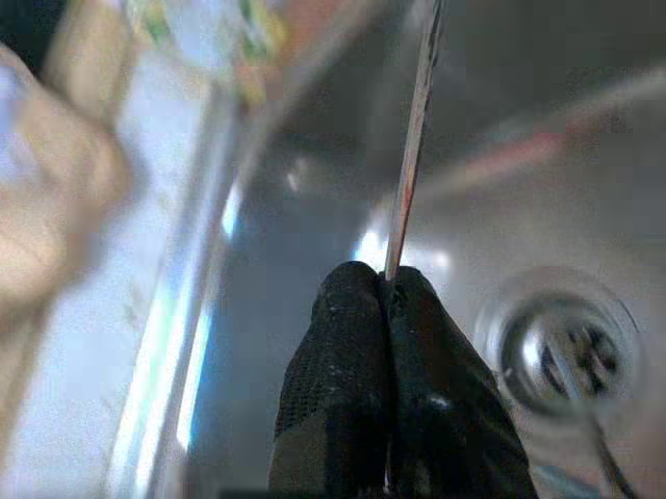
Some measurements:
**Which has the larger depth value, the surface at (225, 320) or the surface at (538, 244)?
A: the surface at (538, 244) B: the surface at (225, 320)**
B: the surface at (225, 320)

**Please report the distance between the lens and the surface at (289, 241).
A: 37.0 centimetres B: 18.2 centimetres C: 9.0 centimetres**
A: 37.0 centimetres

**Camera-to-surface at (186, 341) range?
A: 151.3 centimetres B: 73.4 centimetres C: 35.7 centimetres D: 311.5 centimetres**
C: 35.7 centimetres

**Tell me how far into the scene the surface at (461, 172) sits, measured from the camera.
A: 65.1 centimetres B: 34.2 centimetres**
B: 34.2 centimetres

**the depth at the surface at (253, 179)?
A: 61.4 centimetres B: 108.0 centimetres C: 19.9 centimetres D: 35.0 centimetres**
D: 35.0 centimetres

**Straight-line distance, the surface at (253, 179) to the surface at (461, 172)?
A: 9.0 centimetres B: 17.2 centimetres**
B: 17.2 centimetres

